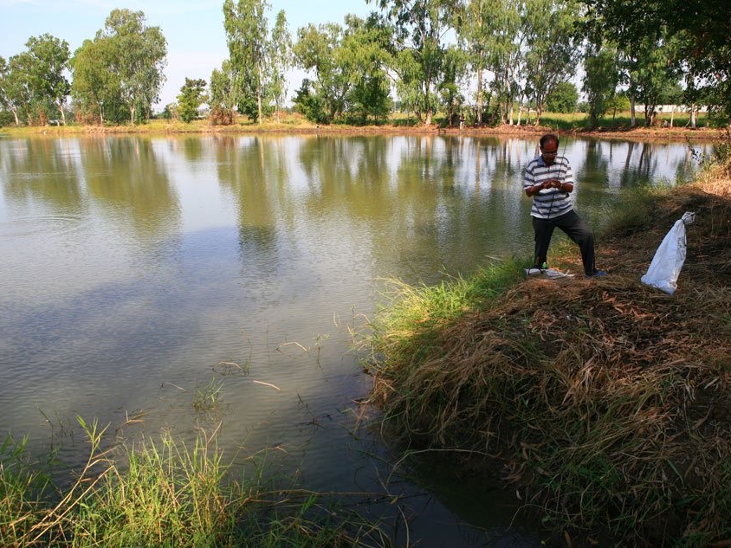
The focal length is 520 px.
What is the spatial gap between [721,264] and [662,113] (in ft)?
167

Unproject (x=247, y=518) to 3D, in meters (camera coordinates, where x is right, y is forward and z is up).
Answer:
(-0.64, 2.81, -1.32)

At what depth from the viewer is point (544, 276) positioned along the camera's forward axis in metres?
5.06

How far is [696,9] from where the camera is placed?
18.3 feet

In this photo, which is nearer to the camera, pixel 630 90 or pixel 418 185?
pixel 418 185

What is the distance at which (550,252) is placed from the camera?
6.73 m

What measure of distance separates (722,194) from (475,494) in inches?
262

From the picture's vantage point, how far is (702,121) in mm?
38279

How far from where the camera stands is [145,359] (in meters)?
4.67

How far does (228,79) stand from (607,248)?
5916 cm

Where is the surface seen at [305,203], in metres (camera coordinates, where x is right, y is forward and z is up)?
(-1.42, 12.31, 1.68)

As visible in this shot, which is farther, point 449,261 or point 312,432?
point 449,261

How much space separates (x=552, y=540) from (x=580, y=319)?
1.61m

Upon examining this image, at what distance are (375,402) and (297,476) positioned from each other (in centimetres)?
96

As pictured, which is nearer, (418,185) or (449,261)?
(449,261)

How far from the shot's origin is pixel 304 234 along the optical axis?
9.23 m

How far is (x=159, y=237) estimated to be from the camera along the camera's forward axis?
9074mm

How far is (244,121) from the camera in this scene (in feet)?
200

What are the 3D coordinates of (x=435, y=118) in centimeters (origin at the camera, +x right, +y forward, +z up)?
(739, 5536, 1655)

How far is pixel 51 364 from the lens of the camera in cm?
458

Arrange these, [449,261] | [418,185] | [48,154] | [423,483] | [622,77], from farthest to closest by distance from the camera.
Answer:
[622,77], [48,154], [418,185], [449,261], [423,483]

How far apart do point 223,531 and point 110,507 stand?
597 millimetres

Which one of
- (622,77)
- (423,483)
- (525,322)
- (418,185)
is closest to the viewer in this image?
(423,483)
